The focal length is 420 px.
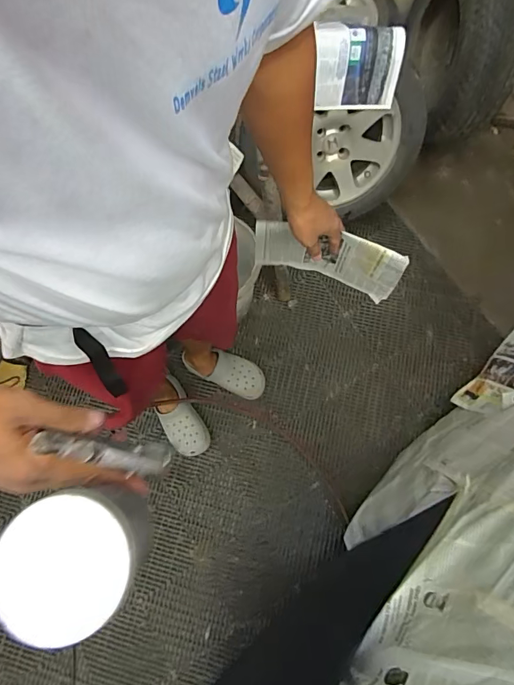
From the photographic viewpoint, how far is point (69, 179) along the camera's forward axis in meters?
0.25

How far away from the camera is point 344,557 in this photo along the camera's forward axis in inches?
48.03

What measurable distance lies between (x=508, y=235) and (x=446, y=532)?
1.37 m

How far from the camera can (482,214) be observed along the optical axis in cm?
162.6

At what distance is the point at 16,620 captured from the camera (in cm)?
23.3

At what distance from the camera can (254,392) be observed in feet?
4.47

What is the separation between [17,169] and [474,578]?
641 millimetres

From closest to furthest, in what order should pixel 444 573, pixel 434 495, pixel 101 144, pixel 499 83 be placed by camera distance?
pixel 101 144 < pixel 444 573 < pixel 434 495 < pixel 499 83

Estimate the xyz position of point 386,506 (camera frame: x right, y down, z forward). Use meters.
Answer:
(0.280, 0.359, 0.961)

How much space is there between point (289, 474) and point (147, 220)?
3.648 ft

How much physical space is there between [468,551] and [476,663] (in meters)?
0.15

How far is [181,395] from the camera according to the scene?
1331mm

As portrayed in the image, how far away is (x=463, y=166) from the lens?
5.518 ft

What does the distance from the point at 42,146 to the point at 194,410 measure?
3.817 feet

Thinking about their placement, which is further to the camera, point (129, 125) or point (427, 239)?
point (427, 239)

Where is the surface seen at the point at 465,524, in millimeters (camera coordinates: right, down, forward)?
(286, 250, 613)

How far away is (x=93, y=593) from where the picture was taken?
0.24 meters

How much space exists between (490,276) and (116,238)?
154.8 cm

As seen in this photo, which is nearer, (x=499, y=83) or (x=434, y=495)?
(x=434, y=495)

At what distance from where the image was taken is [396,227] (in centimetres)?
155.3

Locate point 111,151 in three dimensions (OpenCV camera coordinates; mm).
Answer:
(-90, -117, 243)

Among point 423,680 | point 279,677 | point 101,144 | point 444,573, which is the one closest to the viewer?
point 101,144

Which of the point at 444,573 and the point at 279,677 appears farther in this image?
the point at 279,677
